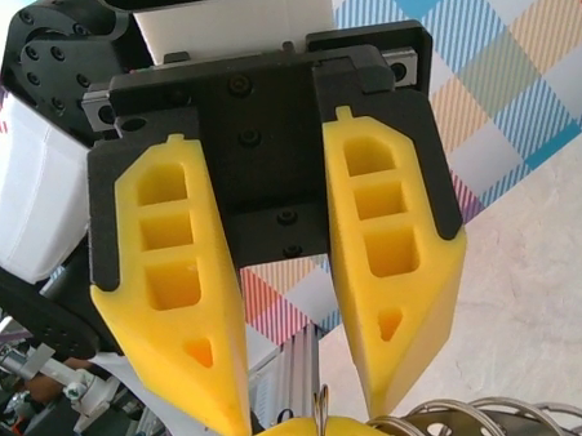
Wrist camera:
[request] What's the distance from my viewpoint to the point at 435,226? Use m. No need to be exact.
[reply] Close to 0.11 m.
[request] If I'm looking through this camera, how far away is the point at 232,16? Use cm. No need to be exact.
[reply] About 15 cm.
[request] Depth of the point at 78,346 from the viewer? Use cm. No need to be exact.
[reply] About 41 cm.
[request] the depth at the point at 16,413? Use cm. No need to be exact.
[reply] About 357 cm from the camera.
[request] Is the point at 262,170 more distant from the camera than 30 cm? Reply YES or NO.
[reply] NO.
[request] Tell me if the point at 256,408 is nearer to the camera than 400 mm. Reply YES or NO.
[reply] NO.
